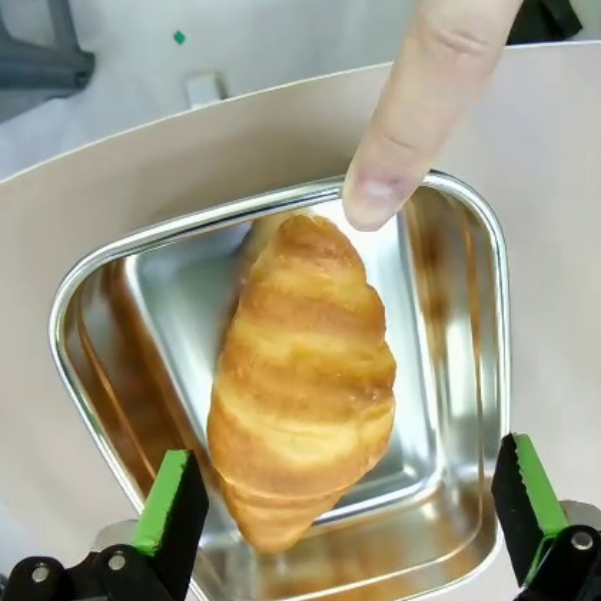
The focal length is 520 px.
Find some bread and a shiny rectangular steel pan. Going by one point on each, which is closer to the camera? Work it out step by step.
Bread: at (302, 391), depth ≈ 15.9 cm
Shiny rectangular steel pan: at (143, 308), depth ≈ 18.3 cm
Depths: 15.9 < 18.3
Closer to the camera: bread
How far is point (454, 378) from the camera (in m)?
0.205
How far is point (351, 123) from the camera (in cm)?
16.8
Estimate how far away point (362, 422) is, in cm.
16.6
